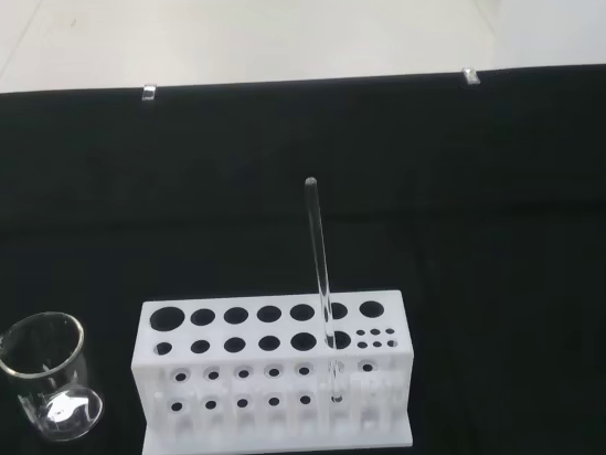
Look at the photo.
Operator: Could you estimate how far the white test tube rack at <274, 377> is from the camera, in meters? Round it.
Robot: Its depth is about 0.56 m.
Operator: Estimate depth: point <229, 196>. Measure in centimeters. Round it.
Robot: Point <229, 196> sits about 84 cm away.
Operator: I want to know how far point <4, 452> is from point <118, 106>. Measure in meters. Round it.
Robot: The distance is about 0.57 m.
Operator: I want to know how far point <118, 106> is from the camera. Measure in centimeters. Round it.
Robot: That's 101 cm.
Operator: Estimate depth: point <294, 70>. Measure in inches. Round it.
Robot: 100 in, roughly.
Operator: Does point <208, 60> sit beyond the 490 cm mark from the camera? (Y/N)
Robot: N.
